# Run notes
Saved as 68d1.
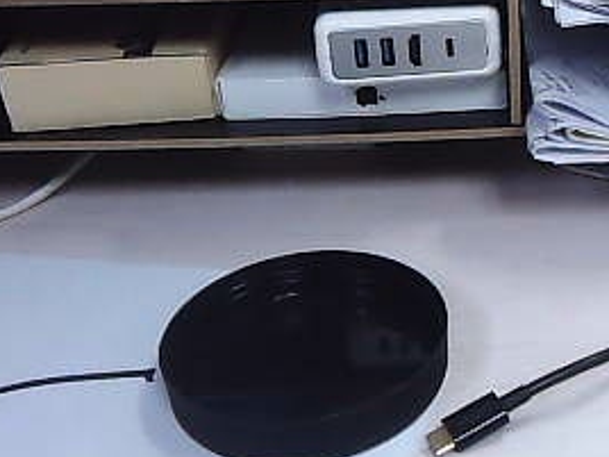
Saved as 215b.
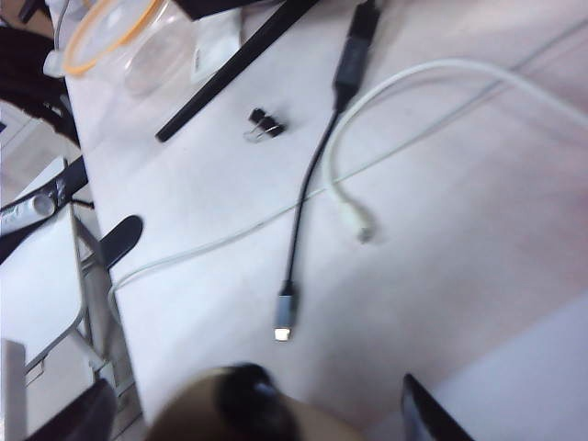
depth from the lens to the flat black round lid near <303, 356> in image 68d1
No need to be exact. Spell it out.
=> three hundred seventy-five millimetres
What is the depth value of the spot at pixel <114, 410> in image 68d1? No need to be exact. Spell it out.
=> three hundred seventy-six millimetres
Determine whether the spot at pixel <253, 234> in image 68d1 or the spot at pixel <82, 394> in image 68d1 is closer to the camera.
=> the spot at pixel <82, 394> in image 68d1
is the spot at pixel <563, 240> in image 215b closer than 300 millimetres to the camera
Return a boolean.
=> true
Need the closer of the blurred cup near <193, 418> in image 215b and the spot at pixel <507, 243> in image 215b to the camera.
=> the blurred cup near <193, 418> in image 215b
